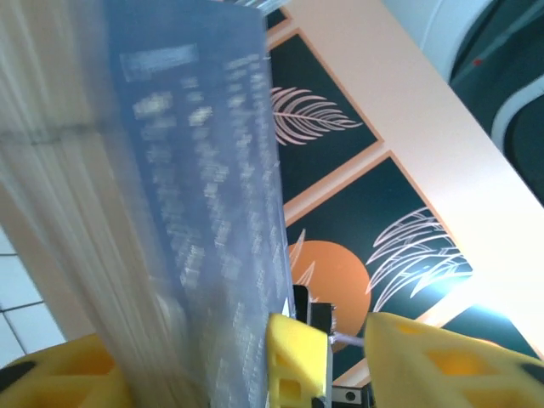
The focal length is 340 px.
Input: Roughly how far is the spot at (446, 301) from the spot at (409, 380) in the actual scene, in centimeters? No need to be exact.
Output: 72 centimeters
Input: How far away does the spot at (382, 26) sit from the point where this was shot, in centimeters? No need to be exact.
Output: 76 centimeters
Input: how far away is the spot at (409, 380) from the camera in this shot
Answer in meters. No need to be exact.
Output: 0.07 meters
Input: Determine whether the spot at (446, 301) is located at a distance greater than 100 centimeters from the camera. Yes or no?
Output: no
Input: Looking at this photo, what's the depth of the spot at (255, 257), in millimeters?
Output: 125 millimeters
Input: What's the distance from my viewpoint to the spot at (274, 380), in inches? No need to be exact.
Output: 6 inches
